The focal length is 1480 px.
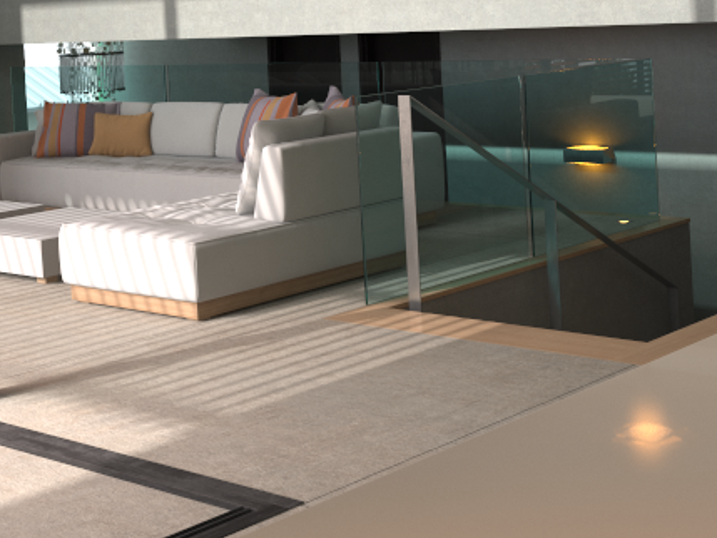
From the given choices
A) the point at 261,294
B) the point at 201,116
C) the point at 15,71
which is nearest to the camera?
the point at 261,294

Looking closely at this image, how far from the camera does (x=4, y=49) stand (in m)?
13.1

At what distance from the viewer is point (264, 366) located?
599cm

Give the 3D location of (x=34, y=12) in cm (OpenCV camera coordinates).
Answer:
(-268, -210, 1197)

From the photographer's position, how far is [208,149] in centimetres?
1012

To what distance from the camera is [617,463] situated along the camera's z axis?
5.73 ft

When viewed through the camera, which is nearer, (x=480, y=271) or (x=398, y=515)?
(x=398, y=515)

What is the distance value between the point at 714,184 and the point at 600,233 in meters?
2.30

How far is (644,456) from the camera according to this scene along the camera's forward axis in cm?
177

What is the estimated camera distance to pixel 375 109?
6.97m

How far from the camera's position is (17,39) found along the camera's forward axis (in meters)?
12.2

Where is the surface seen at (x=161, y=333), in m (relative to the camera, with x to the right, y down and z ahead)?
(-0.88, 0.28, 6.66)

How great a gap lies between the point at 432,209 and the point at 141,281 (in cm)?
147

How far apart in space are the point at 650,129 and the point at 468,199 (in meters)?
1.84

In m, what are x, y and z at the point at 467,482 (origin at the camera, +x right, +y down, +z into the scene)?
(0.12, 0.23, 1.71)

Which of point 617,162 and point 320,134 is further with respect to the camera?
point 617,162

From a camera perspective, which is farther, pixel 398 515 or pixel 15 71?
pixel 15 71

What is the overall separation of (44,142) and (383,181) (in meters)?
4.27

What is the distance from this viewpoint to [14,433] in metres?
5.22

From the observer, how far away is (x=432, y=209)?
24.1 ft

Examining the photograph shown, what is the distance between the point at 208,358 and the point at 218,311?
2.55ft

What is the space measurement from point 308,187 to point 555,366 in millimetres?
1931

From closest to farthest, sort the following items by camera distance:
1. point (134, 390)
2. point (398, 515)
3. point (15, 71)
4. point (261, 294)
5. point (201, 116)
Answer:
point (398, 515), point (134, 390), point (261, 294), point (201, 116), point (15, 71)
